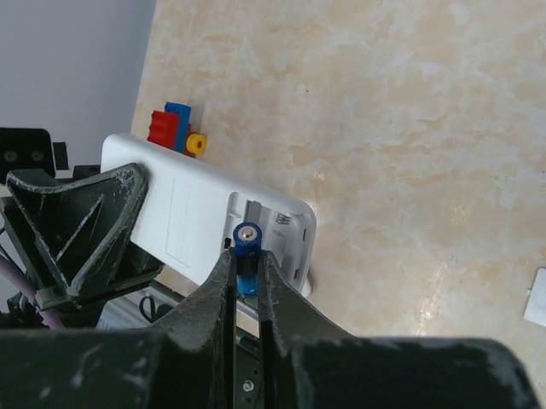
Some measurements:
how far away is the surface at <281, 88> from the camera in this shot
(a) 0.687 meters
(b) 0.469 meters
b
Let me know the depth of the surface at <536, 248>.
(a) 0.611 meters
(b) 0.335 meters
b
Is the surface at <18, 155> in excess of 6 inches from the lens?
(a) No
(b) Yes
b
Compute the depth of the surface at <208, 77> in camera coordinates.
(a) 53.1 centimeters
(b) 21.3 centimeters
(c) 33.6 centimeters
a
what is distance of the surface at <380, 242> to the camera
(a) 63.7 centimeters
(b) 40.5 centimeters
b
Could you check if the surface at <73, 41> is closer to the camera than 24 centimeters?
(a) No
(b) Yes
a
